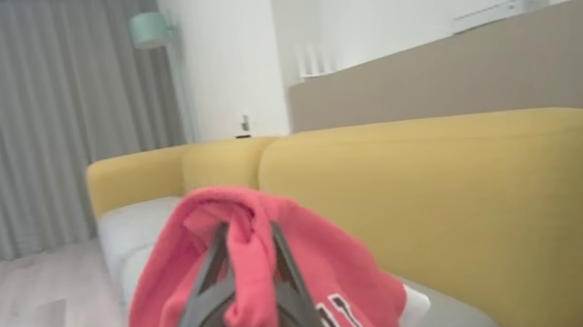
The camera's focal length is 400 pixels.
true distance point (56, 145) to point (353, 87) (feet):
8.7
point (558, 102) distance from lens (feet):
3.1
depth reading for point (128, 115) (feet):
11.1
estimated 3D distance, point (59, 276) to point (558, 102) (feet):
8.5
